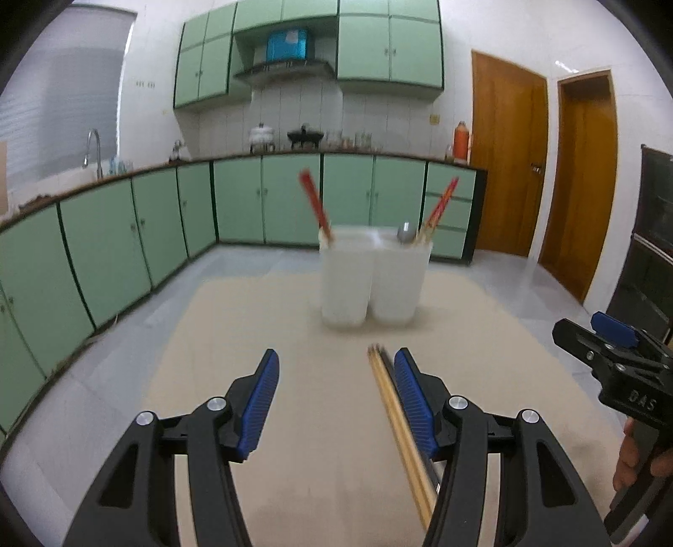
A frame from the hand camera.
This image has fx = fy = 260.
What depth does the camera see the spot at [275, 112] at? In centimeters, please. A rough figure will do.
Close to 198 cm.
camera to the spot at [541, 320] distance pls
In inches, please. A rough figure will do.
Looks like 49 in.
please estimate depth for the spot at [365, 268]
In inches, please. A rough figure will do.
About 13 in.
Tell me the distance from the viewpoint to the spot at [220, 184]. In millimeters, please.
Depth: 1854 mm.
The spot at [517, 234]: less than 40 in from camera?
no
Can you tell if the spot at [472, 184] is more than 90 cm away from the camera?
yes
